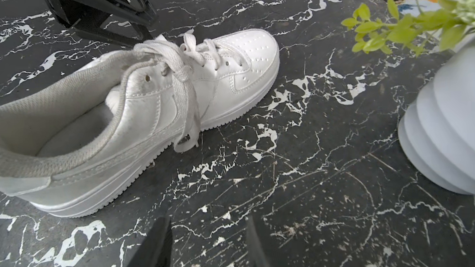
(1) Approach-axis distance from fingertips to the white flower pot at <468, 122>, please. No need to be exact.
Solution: 9cm
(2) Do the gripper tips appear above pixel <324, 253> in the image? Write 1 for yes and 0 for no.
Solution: 1
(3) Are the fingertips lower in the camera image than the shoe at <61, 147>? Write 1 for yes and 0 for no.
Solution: 1
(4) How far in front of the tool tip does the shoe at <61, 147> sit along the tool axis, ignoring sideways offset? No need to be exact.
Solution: 8cm
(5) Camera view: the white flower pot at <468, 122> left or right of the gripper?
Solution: right
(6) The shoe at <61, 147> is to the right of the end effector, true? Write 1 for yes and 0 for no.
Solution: 0
